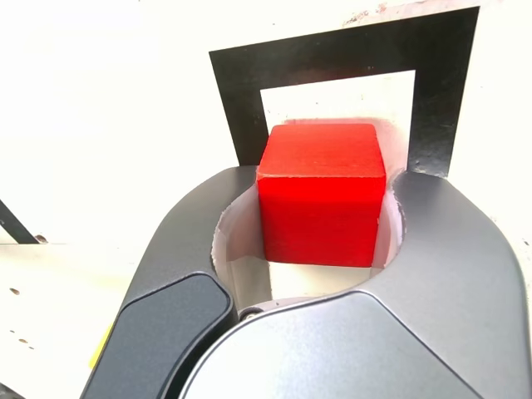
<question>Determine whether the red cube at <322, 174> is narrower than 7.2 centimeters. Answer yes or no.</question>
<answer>Yes.</answer>
